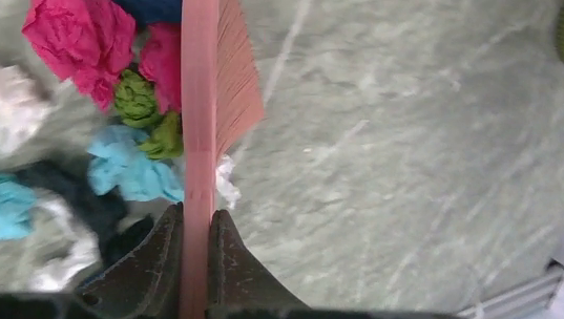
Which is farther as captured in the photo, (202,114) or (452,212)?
(452,212)

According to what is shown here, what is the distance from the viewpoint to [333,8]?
26.4 cm

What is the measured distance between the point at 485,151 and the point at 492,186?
0.049 m

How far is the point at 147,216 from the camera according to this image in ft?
0.850

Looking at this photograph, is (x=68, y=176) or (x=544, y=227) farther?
(x=544, y=227)

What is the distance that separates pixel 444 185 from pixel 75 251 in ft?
0.992

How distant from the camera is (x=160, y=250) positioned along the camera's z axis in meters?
0.101

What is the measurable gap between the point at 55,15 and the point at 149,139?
69 mm

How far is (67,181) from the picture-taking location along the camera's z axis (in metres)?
0.208

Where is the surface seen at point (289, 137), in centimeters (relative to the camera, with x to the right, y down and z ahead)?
(0.4, -1.4, 29.0)

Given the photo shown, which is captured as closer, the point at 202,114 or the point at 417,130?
the point at 202,114

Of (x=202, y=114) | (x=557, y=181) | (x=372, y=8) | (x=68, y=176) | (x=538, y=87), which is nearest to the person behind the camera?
(x=202, y=114)

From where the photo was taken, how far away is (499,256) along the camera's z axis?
1.728ft

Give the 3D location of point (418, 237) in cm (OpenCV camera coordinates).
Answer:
(12.0, 7.0, 42.4)

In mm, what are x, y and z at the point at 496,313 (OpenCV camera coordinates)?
(260, 189, 593)

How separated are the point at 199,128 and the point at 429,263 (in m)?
0.372

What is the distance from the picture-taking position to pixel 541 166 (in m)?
0.477

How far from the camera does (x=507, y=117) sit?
405 mm

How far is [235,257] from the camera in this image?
3.89 inches

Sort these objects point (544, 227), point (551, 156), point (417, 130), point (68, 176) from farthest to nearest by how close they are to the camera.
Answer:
point (544, 227) → point (551, 156) → point (417, 130) → point (68, 176)

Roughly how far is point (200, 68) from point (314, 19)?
0.138 meters

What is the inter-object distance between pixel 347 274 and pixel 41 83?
11.40 inches

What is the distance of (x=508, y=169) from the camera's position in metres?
0.448
